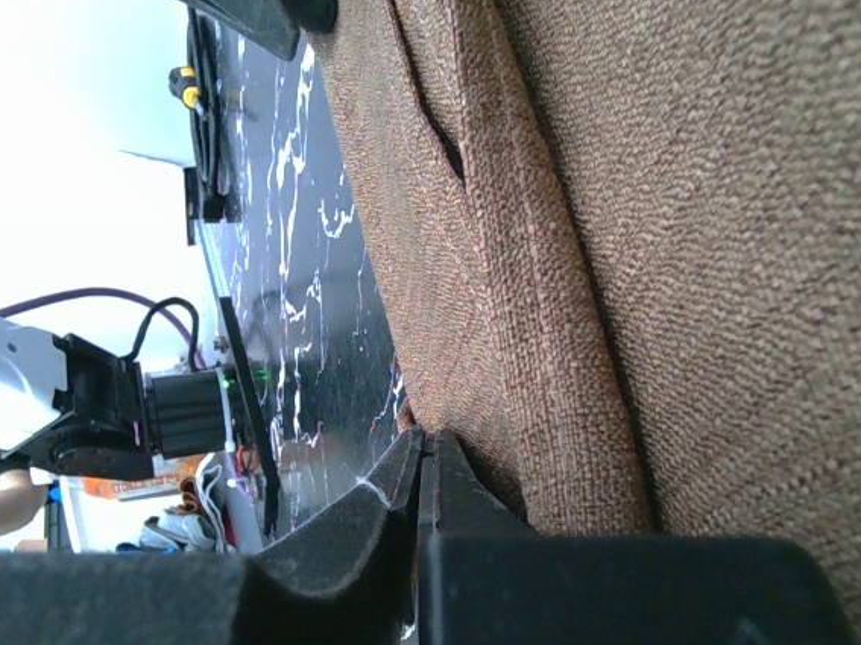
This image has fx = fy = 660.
<question>How much lateral travel brings the tool tip in line with the cloth at <799, 251> in inches?</question>
<answer>Right: 1.6 in</answer>
<question>depth from camera for the cloth at <799, 251>
(Unit: inches)</question>
<answer>2.6 in</answer>
